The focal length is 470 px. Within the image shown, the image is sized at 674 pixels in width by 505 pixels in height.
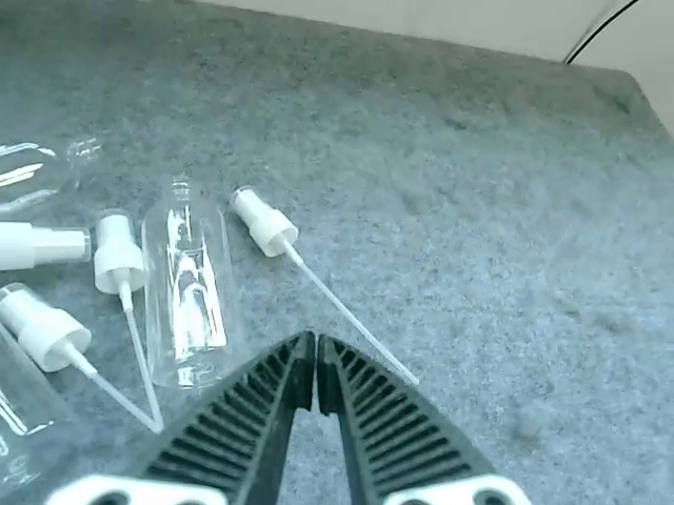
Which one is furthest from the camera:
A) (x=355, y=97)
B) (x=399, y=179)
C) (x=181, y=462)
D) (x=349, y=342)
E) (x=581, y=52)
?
(x=581, y=52)

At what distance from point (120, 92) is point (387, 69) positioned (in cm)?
21.6

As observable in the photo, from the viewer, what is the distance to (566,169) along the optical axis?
0.398 metres

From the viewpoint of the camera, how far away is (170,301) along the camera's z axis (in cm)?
24.3

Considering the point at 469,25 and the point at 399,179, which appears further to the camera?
the point at 469,25

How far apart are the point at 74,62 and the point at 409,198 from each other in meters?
0.247

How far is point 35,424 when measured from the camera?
19.7cm

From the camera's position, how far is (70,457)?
0.636 ft

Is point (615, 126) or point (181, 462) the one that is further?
point (615, 126)

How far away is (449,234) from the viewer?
0.321 m

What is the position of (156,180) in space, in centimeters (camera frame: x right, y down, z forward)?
(-11.5, -4.3, 28.4)

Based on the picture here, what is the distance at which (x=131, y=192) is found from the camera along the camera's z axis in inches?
10.84

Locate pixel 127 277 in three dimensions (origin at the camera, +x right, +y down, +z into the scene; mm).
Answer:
(-106, 12, 229)

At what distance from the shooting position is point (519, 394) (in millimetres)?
263

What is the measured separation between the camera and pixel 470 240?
1.057ft

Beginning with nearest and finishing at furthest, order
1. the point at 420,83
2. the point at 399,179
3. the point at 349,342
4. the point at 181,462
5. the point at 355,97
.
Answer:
the point at 181,462 < the point at 349,342 < the point at 399,179 < the point at 355,97 < the point at 420,83

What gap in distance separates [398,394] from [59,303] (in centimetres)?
19.6

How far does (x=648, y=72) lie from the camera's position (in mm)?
537

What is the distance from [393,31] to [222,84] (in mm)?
193

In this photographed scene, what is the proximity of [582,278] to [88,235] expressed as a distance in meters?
0.306

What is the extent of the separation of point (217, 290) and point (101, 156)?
11.4 centimetres

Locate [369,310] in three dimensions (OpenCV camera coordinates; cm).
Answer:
(1.2, 3.3, 27.0)

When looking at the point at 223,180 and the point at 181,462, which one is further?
the point at 223,180
